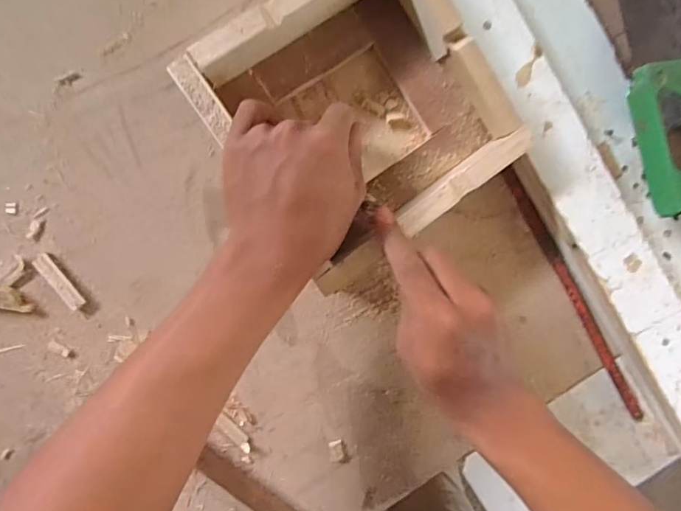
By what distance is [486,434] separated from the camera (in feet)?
1.076

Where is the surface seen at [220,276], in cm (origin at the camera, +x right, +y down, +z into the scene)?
(-7.4, 1.2, 29.3)

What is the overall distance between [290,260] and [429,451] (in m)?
0.247

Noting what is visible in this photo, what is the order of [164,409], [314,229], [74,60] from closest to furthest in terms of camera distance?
[164,409] → [314,229] → [74,60]

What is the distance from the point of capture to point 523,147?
34.0cm

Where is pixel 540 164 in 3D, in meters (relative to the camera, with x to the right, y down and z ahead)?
(0.163, -0.075, 0.370)

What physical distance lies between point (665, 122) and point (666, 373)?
21.2 centimetres

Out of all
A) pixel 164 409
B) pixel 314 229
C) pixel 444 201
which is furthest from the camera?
pixel 444 201

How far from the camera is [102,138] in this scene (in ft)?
1.288

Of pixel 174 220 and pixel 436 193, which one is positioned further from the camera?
pixel 174 220

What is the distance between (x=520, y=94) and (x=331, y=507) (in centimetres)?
39.7

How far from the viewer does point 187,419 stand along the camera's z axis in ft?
0.880

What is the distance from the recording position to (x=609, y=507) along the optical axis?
0.299 m

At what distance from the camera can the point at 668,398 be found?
39.7cm

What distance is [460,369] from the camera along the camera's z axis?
12.13 inches

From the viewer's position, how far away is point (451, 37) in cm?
33.4

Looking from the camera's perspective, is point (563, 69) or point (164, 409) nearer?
point (164, 409)

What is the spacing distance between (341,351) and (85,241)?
23.9 cm

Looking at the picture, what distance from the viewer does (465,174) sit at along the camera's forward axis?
1.137ft

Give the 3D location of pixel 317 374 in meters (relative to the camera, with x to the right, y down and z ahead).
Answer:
(-0.019, 0.105, 0.421)

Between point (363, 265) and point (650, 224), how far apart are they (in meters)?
0.262

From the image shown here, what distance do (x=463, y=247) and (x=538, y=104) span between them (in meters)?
0.133
